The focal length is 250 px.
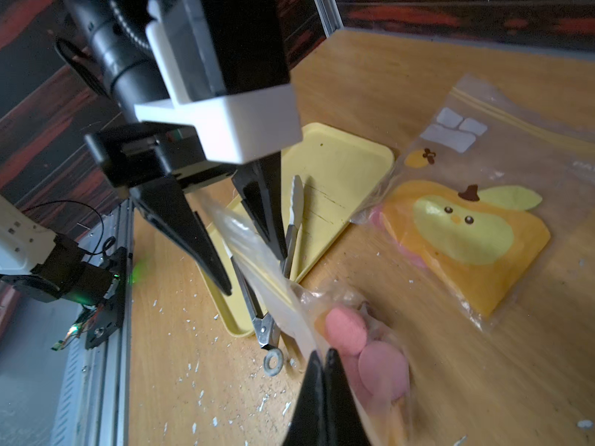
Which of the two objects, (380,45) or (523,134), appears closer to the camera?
(523,134)

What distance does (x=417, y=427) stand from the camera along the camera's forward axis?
0.18 metres

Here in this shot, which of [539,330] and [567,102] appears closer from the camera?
[539,330]

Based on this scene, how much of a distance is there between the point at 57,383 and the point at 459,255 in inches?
25.18

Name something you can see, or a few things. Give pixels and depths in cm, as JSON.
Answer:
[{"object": "desk", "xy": [536, 366], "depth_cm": 16.6}, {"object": "yellow tray", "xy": [343, 162], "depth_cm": 37.9}]

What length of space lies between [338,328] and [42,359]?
62.5 cm

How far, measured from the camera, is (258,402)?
26.2 cm

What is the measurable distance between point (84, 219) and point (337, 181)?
743 millimetres

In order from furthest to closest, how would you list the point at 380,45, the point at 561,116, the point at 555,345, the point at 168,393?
the point at 380,45, the point at 168,393, the point at 561,116, the point at 555,345

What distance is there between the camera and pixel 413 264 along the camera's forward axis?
24.7 centimetres

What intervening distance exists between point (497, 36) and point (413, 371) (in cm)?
45.9

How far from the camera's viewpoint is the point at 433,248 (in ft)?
0.73

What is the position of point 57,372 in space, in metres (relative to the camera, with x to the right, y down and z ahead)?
(-0.417, 0.244, 0.477)

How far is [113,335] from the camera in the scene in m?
0.45

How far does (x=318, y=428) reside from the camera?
0.206ft

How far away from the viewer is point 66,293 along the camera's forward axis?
457mm

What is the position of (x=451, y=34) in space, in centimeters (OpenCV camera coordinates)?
(27.0, -30.8, 41.1)

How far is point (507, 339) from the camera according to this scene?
18.1 cm
